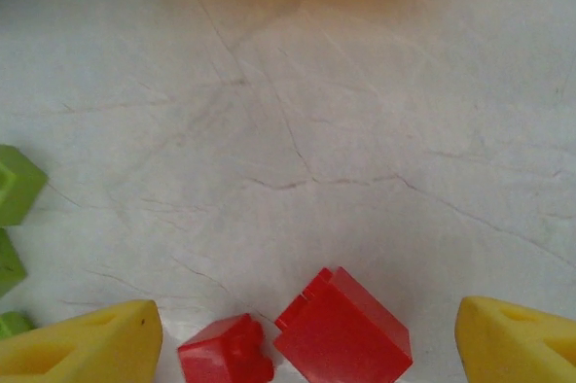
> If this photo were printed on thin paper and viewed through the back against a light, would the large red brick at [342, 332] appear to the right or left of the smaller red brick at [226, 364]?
left
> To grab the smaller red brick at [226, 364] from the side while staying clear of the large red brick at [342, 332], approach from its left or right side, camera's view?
left
